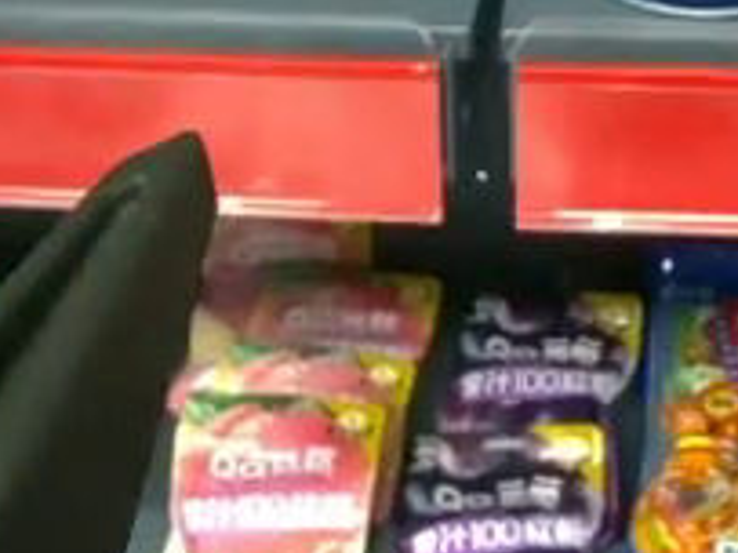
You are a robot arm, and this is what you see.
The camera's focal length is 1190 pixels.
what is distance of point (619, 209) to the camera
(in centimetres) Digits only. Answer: 27.8
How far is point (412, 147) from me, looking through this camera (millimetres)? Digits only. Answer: 291
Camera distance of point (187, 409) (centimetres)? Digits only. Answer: 66.3
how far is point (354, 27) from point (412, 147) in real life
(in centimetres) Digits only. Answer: 3.2
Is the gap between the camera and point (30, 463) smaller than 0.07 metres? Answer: no
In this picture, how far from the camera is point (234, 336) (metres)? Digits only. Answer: 0.718
